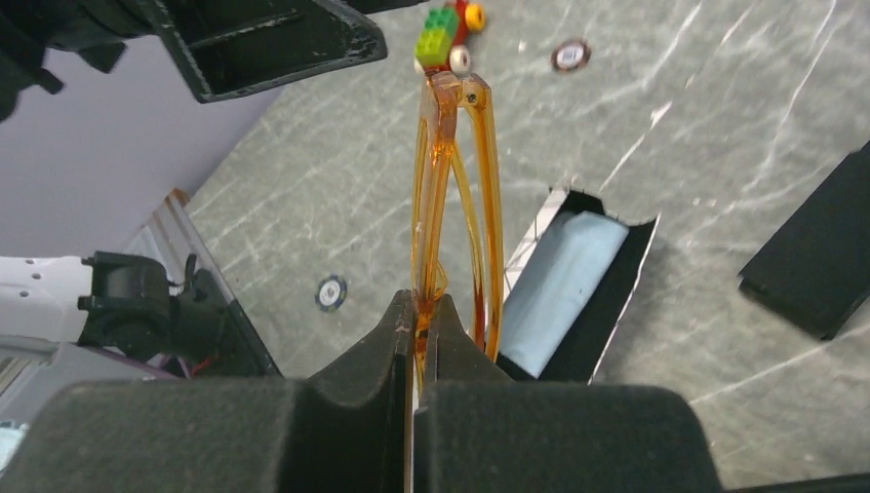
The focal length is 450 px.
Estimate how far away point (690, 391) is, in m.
0.296
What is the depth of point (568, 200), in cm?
36.2
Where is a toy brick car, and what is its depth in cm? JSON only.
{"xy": [458, 20], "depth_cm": 50.6}
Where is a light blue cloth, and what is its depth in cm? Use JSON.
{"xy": [581, 240], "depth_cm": 36.2}
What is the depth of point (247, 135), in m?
0.669
